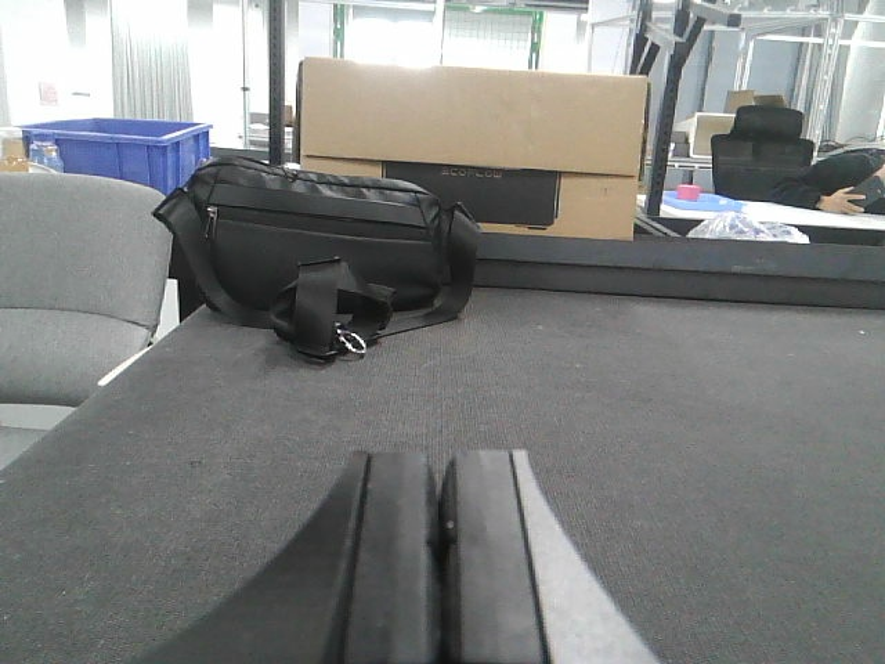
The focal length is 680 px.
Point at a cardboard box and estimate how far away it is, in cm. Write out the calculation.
Location: (535, 148)
Edge pixels: (299, 139), (638, 158)
Span in pixels = √((638 - 299)² + (158 - 139)²) = 340 px
Actual span ≈ 44.5 cm
Depth = focal length × actual span / span in pixels = 680 × 44.5 / 340 = 89.0 cm
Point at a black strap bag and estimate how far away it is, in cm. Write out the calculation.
Location: (385, 263)
Edge pixels: (179, 243), (470, 285)
Span in pixels = √((470 - 179)² + (285 - 243)²) = 294 px
Actual span ≈ 32.1 cm
Depth = focal length × actual span / span in pixels = 680 × 32.1 / 294 = 74.2 cm
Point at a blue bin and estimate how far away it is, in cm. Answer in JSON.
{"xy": [155, 152], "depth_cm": 139.0}
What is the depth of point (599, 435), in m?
0.509
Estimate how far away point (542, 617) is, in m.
0.072
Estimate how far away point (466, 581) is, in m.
0.078
